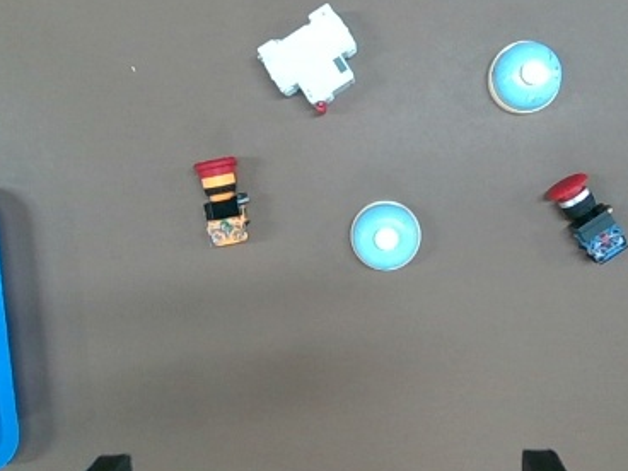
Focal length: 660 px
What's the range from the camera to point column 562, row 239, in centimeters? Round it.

59 cm

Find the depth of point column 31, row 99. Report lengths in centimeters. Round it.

63 cm

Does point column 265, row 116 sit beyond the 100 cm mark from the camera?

no

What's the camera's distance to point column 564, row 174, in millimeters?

588 mm

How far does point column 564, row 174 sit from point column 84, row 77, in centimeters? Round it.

45 cm

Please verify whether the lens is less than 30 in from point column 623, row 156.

yes

